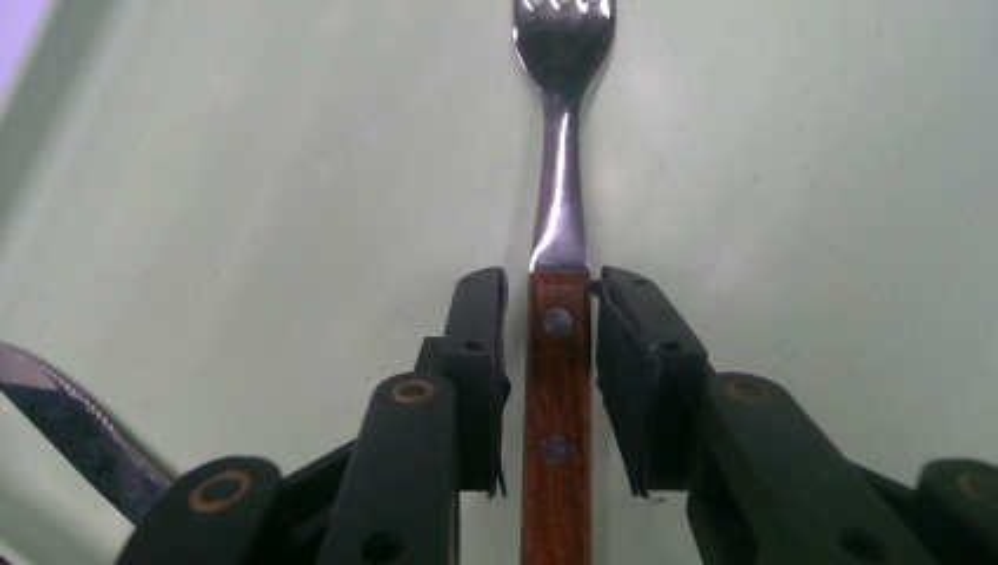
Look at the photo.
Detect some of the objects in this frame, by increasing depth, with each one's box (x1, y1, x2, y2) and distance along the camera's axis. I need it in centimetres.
1. fork with wooden handle: [513, 0, 614, 565]; 12.1 cm
2. serrated metal knife: [0, 344, 172, 525]; 13.7 cm

